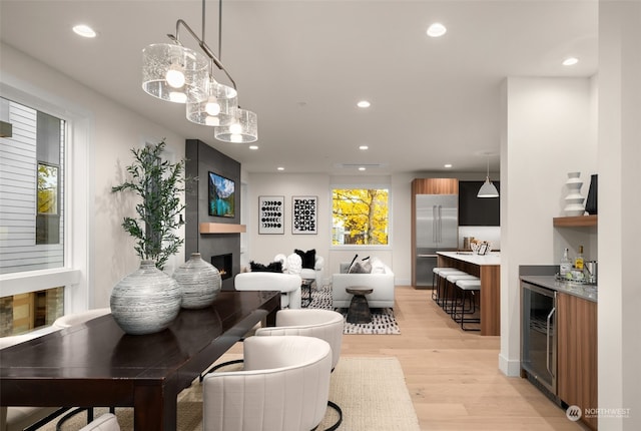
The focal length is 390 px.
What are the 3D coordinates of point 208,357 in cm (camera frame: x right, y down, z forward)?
(-47, 60, 163)

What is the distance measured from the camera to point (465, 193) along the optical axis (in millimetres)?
8422

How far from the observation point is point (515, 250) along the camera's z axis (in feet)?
10.9

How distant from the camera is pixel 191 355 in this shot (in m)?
1.46

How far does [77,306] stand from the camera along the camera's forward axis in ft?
12.1

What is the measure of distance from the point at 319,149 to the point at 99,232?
361cm

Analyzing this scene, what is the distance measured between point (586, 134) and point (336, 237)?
6180 millimetres

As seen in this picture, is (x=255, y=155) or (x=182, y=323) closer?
(x=182, y=323)

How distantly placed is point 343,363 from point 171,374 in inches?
101

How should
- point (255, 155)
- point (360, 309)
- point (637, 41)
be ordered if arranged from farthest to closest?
point (255, 155) → point (360, 309) → point (637, 41)

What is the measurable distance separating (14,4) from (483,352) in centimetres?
472

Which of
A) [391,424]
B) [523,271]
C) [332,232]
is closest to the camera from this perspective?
[391,424]

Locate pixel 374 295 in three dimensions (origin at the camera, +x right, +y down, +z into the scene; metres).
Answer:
(0.77, 1.14, 5.53)

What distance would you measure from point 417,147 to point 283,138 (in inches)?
85.6

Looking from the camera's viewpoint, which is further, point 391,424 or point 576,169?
point 576,169

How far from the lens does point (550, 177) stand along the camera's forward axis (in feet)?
10.9

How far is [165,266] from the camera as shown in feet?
16.8

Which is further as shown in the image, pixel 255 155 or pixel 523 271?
pixel 255 155

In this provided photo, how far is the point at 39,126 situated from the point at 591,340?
4.49 meters

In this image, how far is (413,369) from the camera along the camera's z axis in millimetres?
3488

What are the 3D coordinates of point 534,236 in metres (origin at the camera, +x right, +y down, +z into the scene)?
(1.84, 0.18, 3.32)

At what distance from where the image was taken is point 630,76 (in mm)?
1783

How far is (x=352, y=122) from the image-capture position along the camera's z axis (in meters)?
4.82
